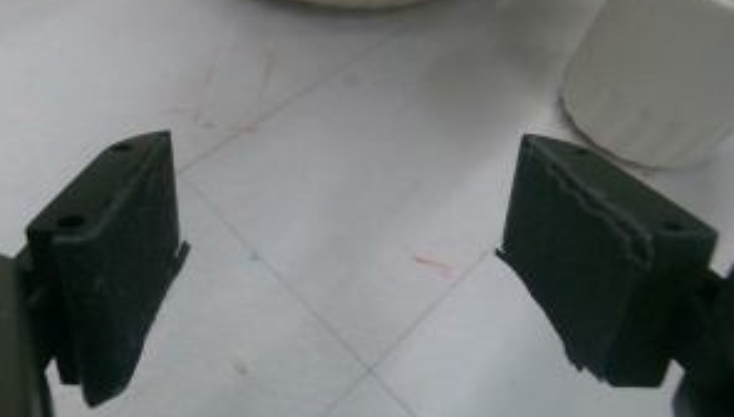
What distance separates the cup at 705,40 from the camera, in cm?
16.8 cm
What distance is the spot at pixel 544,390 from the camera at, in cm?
16.3 cm
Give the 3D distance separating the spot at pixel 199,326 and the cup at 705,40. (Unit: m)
0.169 m
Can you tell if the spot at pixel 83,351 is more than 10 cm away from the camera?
no
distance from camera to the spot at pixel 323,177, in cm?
19.2 cm
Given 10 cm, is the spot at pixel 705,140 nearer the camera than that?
no
